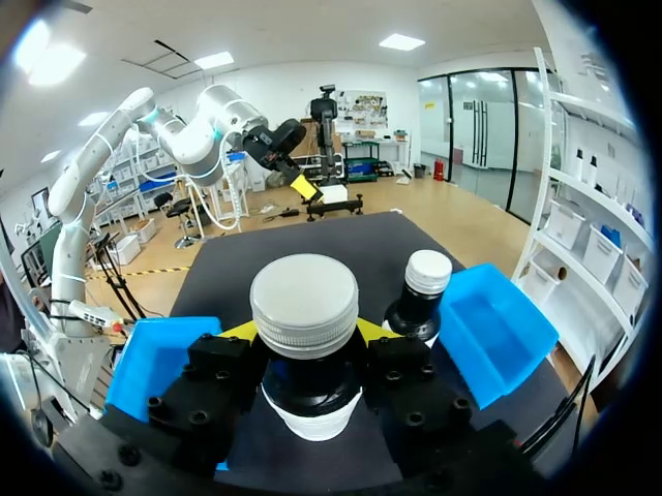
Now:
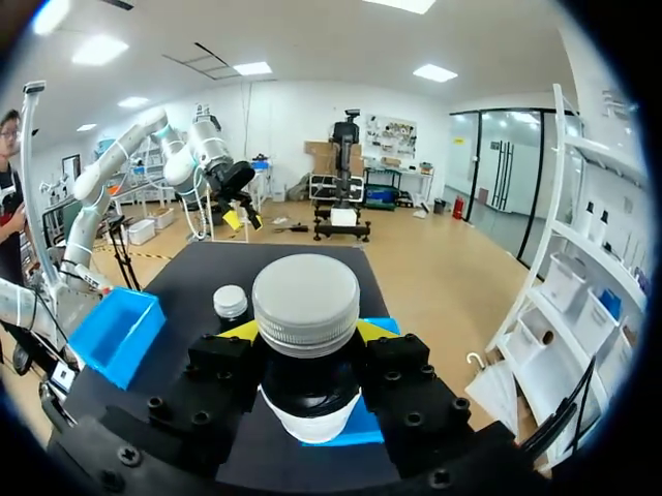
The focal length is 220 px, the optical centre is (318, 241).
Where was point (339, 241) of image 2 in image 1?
[334, 218]
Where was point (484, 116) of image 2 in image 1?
[453, 79]
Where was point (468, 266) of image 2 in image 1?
[463, 223]
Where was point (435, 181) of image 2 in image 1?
[413, 147]
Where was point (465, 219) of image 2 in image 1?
[447, 180]
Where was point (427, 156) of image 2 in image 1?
[400, 124]
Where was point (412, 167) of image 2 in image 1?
[387, 137]
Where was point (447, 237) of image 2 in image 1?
[433, 199]
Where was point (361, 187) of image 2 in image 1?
[341, 163]
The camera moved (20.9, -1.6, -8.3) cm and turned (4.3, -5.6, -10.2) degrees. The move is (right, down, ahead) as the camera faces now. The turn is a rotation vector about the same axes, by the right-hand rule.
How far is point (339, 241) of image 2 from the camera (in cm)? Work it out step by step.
In image 1: (334, 218)
Lens distortion: small
Corrected for the turn = (334, 218) rotated by (-4.3, 5.6, 10.2) degrees = (358, 239)
Shift in x = 358 - 339 = 19 px
Pixels from centre = 358 - 318 = 40 px
Depth = (focal length × move right - pixels from centre × move ahead) / shift = (220 × 20.9 - 40 × (-8.3)) / 19 = (4598 - (-332)) / 19 = 4930 / 19 = 259.5 cm
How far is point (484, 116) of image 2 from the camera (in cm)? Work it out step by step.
In image 1: (453, 79)
Lens distortion: too large to triangulate
Depth ≈ 269.2 cm
